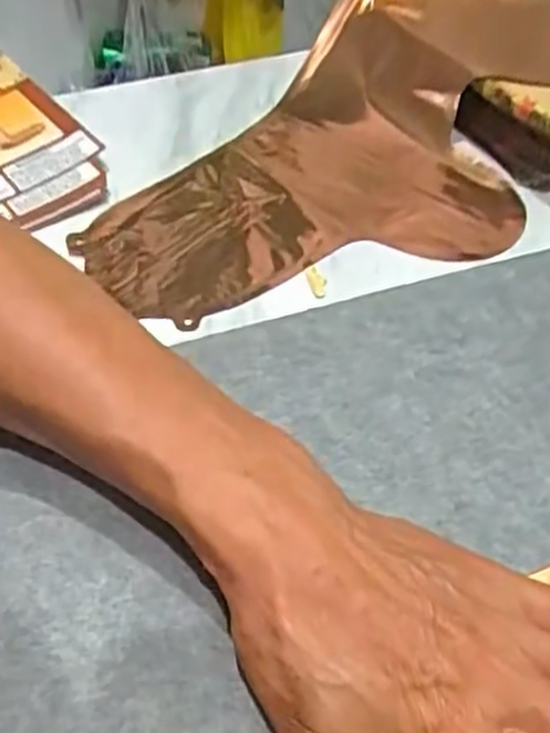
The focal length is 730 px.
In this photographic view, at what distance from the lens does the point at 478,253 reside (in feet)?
1.443

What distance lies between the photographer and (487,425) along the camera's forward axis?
341 millimetres

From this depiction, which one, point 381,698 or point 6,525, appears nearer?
point 381,698

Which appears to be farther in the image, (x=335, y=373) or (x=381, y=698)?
(x=335, y=373)

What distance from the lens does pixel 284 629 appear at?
227mm

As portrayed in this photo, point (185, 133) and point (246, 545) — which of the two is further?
point (185, 133)

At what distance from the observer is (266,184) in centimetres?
47.8

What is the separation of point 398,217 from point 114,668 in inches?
12.80

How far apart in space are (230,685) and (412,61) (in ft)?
1.455

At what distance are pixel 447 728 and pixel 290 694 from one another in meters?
0.052

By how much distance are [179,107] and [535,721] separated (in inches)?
18.14

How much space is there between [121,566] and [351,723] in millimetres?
117

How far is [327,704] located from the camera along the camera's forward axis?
0.711ft

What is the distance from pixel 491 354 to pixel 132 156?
0.917ft

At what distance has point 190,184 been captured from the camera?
0.486 metres

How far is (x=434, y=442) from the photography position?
33.6cm

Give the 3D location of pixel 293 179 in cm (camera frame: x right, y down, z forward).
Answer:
(1.1, -11.0, 48.2)

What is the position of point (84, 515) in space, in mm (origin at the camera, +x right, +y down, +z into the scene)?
(-81, 64, 304)

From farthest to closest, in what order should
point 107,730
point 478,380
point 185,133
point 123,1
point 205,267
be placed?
point 123,1, point 185,133, point 205,267, point 478,380, point 107,730

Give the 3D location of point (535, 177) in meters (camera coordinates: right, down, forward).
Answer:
(0.156, -0.108, 0.476)

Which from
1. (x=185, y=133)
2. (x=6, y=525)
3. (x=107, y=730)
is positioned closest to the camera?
(x=107, y=730)

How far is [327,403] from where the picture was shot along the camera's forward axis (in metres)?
0.350

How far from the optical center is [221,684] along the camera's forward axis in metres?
0.252
